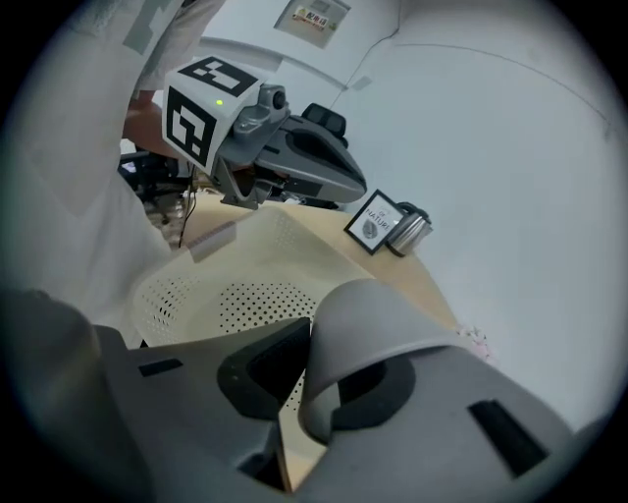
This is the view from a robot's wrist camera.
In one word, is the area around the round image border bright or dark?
Dark

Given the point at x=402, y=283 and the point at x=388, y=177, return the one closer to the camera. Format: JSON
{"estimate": "point at x=402, y=283"}

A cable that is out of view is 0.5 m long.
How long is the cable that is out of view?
0.5 m

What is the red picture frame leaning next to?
The frame is black, not red, and it is next to a shiny silver object.

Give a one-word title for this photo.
Robotics

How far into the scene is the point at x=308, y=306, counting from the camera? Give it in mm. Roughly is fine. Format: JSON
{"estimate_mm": 322}

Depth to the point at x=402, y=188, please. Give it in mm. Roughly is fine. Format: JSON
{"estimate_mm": 856}

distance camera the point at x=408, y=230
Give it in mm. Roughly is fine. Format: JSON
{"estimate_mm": 592}

